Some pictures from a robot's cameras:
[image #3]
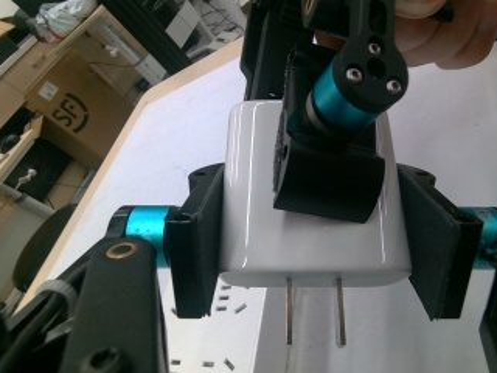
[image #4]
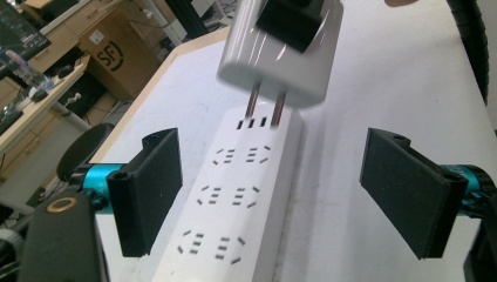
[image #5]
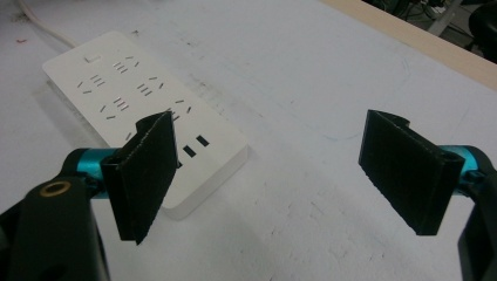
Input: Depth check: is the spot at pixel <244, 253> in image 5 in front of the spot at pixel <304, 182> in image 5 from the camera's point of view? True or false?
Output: True.
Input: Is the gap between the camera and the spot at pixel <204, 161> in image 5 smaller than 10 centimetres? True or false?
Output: False.
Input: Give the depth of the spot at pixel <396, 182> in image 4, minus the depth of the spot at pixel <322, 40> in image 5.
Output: -24 centimetres.
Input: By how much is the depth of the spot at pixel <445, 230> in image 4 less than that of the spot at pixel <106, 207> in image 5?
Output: 14 centimetres.
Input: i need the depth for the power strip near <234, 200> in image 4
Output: 21 centimetres.
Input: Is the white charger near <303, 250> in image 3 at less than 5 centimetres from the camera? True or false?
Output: False.
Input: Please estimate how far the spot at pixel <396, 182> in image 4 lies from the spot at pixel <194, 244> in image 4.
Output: 16 centimetres.
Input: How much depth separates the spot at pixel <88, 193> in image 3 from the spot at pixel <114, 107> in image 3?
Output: 274 centimetres.
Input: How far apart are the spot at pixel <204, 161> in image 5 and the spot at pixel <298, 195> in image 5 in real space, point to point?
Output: 9 centimetres.
